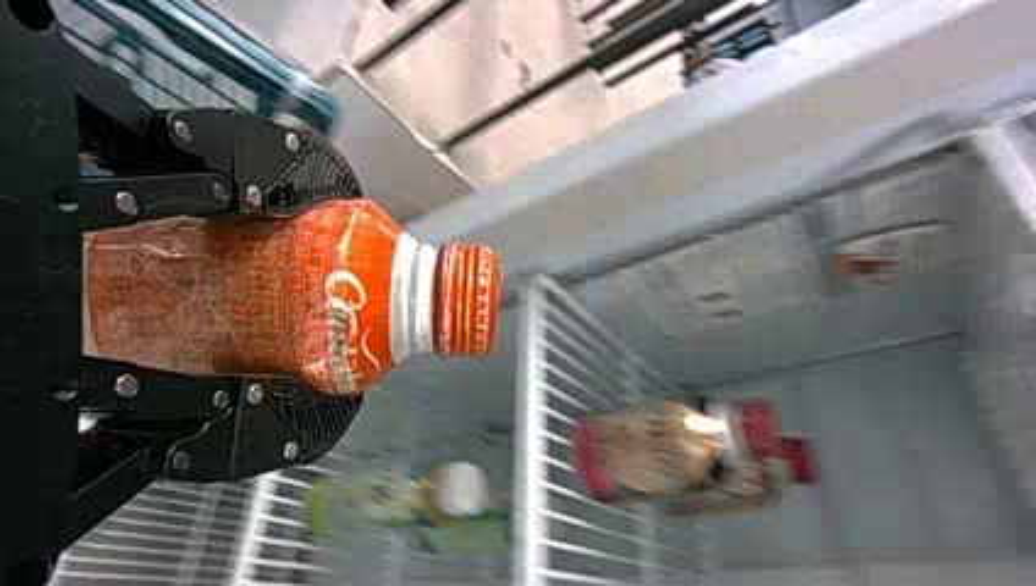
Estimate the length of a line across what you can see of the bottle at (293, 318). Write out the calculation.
True size ≈ 4.4 cm
Edges: (293, 218), (293, 374)
Size in the image = 374 - 218 = 156 px
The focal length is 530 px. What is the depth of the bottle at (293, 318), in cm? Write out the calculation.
Depth = focal length · true size / size in the image = 530 · 4.4 / 156 = 14.9 cm
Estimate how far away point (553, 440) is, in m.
0.37
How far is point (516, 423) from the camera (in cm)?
73.6
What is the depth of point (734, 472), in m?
0.33
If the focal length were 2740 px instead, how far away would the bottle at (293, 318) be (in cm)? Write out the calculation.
Depth = focal length · true size / size in the image = 2740 · 4.4 / 156 = 77.3 cm
